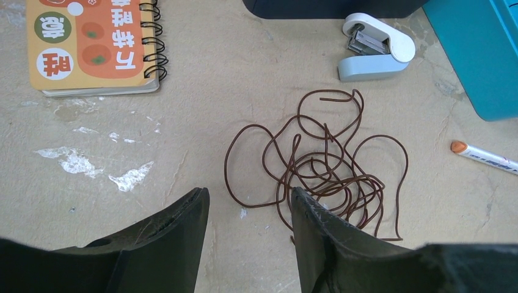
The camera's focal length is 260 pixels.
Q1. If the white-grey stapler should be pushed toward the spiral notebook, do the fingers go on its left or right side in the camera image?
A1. right

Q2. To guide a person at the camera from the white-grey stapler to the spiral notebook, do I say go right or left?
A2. left

